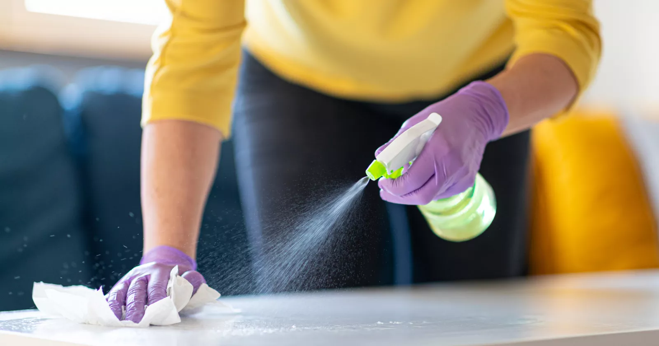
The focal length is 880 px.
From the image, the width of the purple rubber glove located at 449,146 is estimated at 4 in.
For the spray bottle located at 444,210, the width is 3 in.
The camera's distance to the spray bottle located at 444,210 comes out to 45 in.
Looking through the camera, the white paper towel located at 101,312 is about 36 in away.
